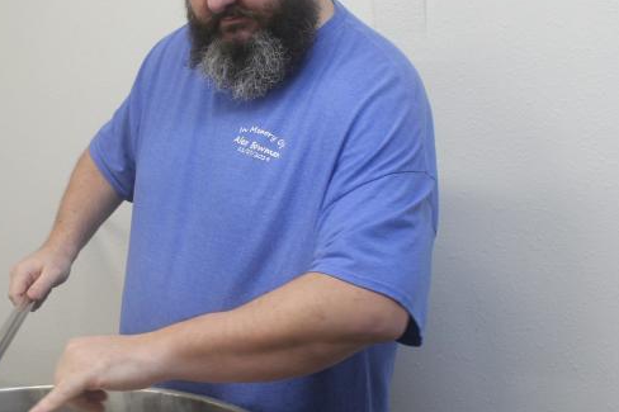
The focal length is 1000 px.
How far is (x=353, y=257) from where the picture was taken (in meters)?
1.00

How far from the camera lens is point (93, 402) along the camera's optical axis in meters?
1.09

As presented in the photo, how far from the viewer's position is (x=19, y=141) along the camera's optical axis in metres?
1.94

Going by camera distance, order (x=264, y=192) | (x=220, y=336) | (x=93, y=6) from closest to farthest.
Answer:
(x=220, y=336) → (x=264, y=192) → (x=93, y=6)

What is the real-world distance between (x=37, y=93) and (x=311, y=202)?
0.94 meters

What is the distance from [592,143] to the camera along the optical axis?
1311 mm

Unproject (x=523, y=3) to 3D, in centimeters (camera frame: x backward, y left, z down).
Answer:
(-134, -28, -26)

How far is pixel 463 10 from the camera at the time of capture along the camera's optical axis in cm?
139

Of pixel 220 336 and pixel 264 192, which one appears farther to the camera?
pixel 264 192

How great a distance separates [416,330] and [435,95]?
1.50ft

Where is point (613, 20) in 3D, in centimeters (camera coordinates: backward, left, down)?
(-129, -37, -23)

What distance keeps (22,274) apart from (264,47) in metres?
0.46

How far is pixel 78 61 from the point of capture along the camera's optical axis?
1.84 m

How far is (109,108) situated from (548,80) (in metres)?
0.82

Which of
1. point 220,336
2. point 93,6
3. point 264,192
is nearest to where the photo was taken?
point 220,336

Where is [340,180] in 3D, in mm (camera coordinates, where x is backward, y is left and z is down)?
(-1105, -33, -28)

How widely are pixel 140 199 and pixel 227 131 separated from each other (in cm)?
17

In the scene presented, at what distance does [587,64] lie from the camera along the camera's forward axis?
1.31 m

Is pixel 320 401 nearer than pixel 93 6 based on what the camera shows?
Yes

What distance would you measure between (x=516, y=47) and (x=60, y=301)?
1.01 metres

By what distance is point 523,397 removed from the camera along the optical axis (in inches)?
54.7

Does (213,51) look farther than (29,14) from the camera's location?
No

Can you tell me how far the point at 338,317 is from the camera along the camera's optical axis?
0.98 meters
